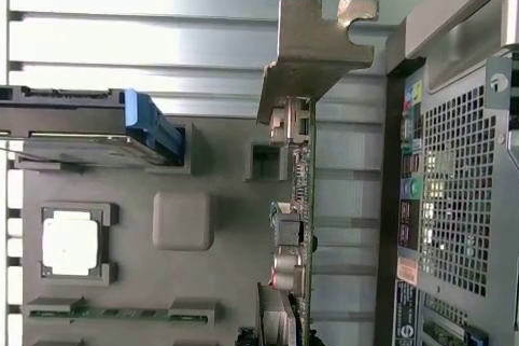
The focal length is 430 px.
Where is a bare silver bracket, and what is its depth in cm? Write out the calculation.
Location: (318, 53)
Edge pixels: (277, 57), (368, 66)
Span in the image = √((368 − 277)² + (66 − 57)²) = 91 px
True span ≈ 2.4 cm
Depth = focal length × true span / span in the image = 430 × 2.4 / 91 = 11.3 cm
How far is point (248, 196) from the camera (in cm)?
34.7
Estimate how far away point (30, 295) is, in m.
0.34
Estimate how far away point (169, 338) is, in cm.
34.9
